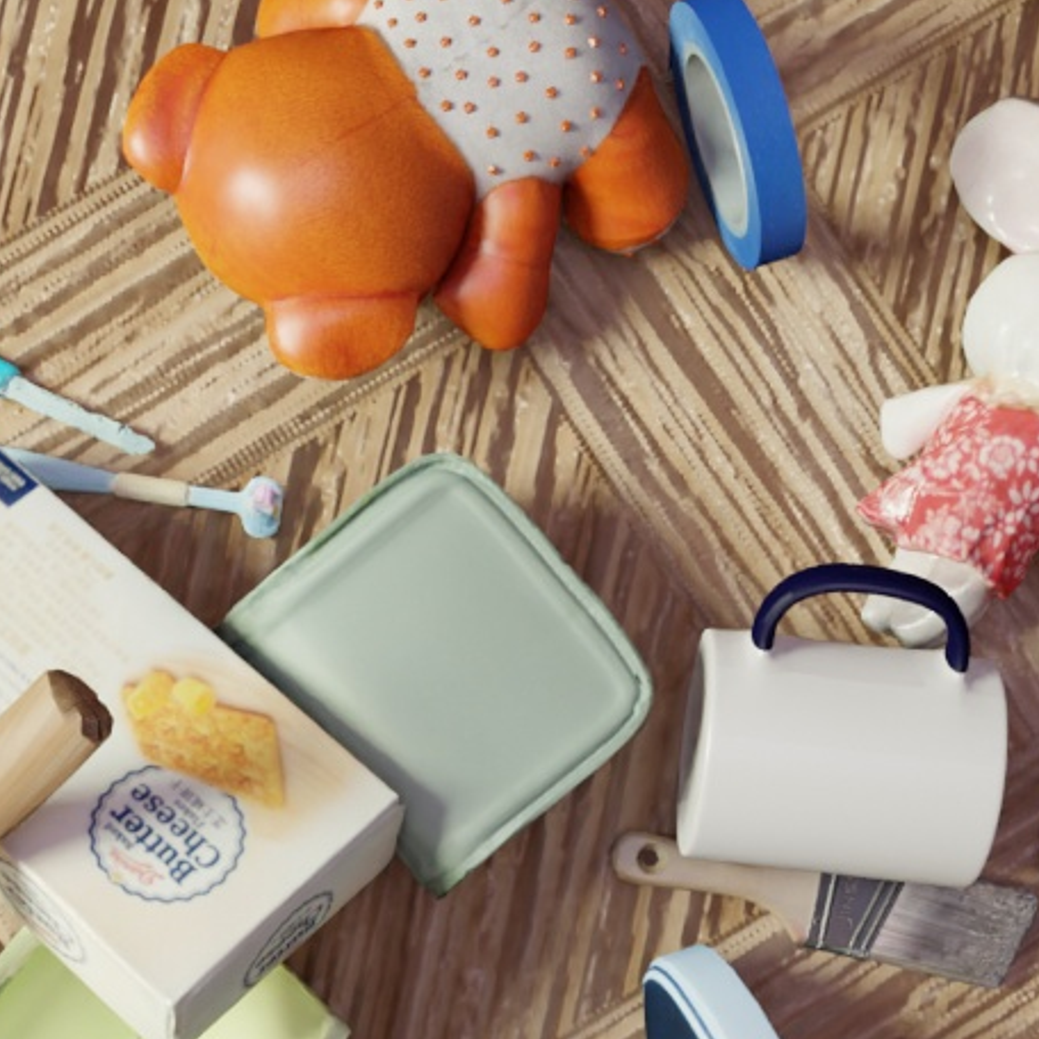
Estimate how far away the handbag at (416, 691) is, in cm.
72.1
